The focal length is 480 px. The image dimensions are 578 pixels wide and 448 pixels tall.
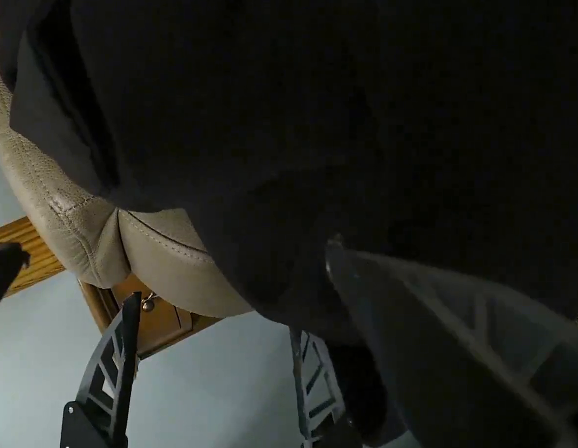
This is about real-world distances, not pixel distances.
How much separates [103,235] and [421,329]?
1.057ft

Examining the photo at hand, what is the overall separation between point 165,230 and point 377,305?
26.1 centimetres

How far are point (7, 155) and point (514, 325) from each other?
35.5 cm

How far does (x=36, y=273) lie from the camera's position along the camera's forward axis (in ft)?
2.569

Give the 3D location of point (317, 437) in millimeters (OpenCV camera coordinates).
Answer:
(14, 97, 234)

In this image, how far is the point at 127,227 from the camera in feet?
1.162

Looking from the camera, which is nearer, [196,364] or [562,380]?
[562,380]

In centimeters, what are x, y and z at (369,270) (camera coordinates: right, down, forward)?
(1.6, 0.9, 10.3)

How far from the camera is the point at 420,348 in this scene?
0.088 metres

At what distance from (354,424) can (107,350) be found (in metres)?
0.122

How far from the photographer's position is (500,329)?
80 millimetres

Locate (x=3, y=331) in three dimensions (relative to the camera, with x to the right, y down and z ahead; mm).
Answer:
(-661, 278, 1058)

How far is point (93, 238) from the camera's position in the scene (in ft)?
1.170

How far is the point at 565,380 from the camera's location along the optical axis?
0.067 m

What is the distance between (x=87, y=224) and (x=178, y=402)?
0.875m

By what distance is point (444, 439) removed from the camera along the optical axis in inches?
3.31

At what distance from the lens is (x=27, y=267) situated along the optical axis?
2.500 ft

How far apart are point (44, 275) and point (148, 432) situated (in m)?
0.467

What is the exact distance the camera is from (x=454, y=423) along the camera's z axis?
8.1 centimetres
